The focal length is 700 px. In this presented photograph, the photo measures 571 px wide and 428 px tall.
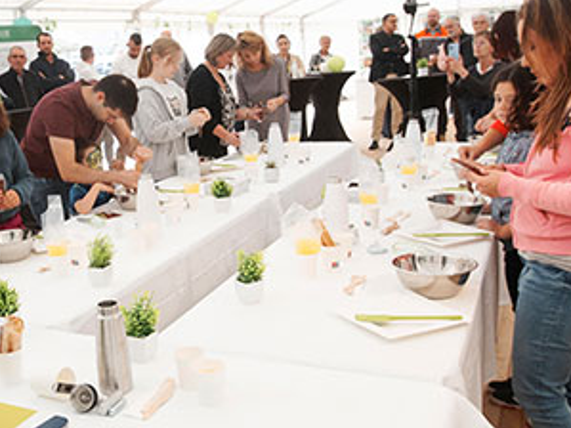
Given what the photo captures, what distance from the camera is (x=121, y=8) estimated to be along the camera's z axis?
31.9ft

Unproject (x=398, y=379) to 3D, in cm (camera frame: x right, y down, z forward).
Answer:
(23, 37, 161)

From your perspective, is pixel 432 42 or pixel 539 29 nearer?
pixel 539 29

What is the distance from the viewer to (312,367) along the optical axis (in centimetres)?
164

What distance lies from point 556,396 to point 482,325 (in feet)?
1.33

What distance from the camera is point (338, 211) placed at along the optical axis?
2696 millimetres

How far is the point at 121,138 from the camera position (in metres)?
3.69

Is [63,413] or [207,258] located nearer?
[63,413]

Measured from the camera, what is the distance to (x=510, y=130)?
2.90 m

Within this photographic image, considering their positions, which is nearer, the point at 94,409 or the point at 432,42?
the point at 94,409

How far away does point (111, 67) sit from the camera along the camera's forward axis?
10114 mm

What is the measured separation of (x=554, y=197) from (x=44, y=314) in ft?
4.62

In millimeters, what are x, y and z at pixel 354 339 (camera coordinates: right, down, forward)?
(161, 321, 1852)

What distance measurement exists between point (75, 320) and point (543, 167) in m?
1.36

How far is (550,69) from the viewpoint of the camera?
77.5 inches

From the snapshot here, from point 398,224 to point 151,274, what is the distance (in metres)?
1.05

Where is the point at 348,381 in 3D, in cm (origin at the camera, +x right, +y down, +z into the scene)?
(13, 37, 159)

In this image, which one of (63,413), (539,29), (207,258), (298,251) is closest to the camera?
(63,413)

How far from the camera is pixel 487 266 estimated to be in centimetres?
266

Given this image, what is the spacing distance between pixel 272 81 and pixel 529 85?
2.96 metres

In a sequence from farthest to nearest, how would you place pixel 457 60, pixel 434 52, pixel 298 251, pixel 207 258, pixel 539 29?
pixel 434 52
pixel 457 60
pixel 207 258
pixel 298 251
pixel 539 29

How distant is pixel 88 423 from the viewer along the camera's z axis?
1371 mm

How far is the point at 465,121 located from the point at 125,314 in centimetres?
718
